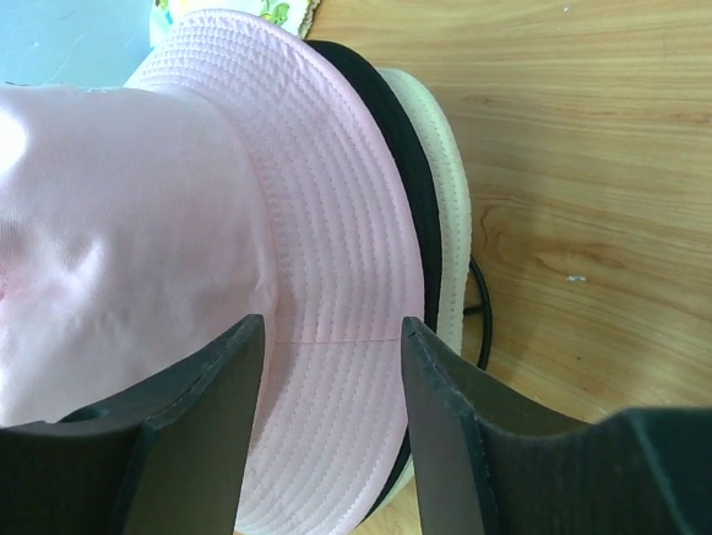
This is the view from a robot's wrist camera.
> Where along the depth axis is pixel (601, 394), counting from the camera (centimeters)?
Looks like 22.8 centimeters.
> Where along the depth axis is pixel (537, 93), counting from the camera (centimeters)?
Looks like 28.6 centimeters.
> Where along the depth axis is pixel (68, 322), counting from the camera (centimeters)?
Looks like 14.5 centimeters.
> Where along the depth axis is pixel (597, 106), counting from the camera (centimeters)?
Looks like 25.7 centimeters.
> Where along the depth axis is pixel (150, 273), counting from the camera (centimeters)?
Looks like 15.5 centimeters.
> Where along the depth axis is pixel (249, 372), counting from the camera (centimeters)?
Looks like 12.9 centimeters.
